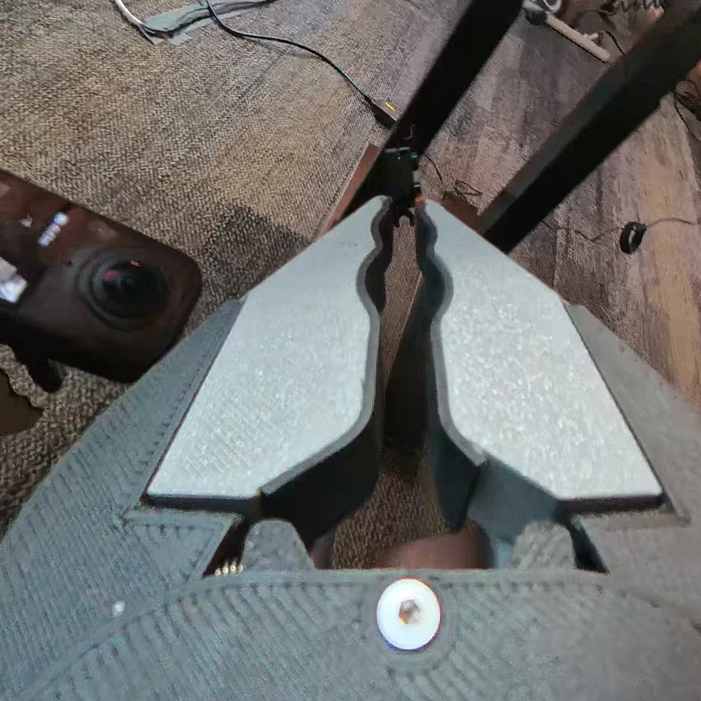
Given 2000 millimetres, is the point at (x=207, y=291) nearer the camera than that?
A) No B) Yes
B

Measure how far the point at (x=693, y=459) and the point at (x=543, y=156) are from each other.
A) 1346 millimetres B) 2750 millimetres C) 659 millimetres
C

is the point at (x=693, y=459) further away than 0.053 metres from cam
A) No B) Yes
B

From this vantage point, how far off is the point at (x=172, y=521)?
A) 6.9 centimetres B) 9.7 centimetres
A

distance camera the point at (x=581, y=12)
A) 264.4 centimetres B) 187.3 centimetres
B

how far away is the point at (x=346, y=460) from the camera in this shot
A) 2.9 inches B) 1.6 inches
A

